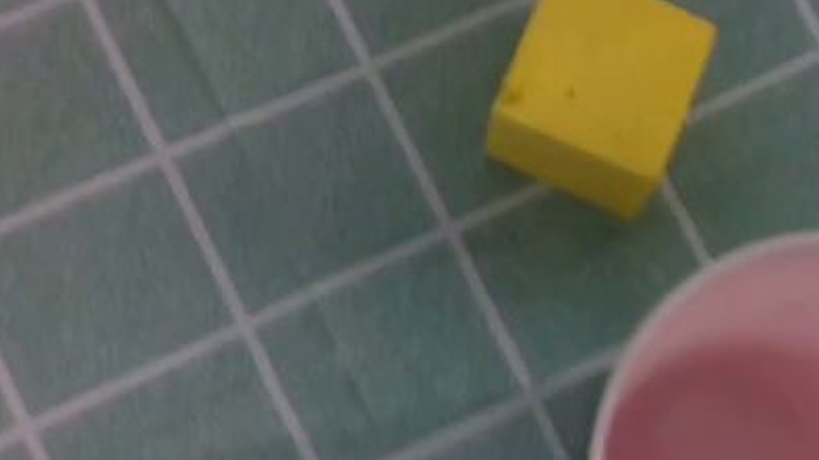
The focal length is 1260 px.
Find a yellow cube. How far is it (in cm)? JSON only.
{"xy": [608, 67], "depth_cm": 26.3}
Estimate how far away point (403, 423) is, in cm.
28.0
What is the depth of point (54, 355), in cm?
27.4
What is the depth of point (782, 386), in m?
0.268
